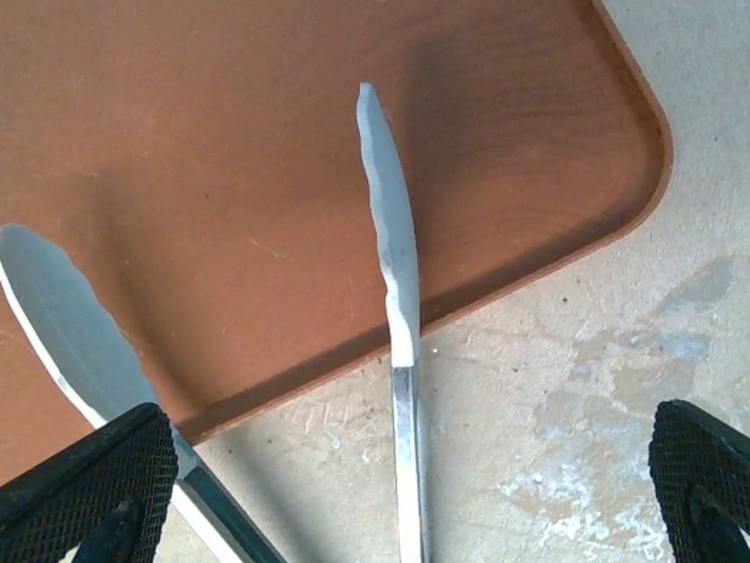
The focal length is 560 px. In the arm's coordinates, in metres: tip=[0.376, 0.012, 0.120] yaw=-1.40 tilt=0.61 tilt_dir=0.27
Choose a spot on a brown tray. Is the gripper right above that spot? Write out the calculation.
Brown tray: pixel (160, 62)
Going straight down, the gripper lands at: (435, 366)
Offset right in the picture ≈ -0.107 m
Offset up in the picture ≈ 0.120 m
Picture right, in the arm's axes = (cos(yaw), sin(yaw)) = (cos(-1.40), sin(-1.40)) = (0.170, -0.985)
Picture up, in the arm's axes = (-sin(yaw), cos(yaw)) = (0.985, 0.170)
Move = offset right * picture right + offset up * picture up = -0.107 * (0.170, -0.985) + 0.120 * (0.985, 0.170) = (0.100, 0.126) m
New position = tip + move = (0.376, 0.012) + (0.100, 0.126) = (0.476, 0.138) m
Length of the move = sqrt(0.100^2 + 0.126^2) = 0.161 m
Lined up (within 0.02 m)? 0.161 >= 0.02, so no
